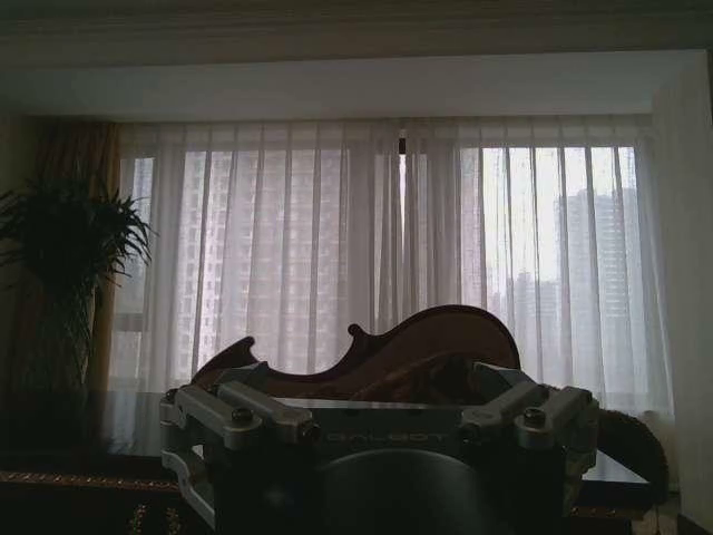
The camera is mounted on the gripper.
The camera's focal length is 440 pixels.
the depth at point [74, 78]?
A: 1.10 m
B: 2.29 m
B

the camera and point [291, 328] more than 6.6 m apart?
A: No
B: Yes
A

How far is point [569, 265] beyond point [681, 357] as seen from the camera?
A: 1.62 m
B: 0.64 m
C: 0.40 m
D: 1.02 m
B

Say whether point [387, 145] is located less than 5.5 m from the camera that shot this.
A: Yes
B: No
A

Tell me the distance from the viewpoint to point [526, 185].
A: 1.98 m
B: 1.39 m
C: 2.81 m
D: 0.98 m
C

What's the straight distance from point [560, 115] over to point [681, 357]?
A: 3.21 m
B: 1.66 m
B

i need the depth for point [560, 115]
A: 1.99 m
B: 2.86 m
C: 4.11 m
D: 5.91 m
B

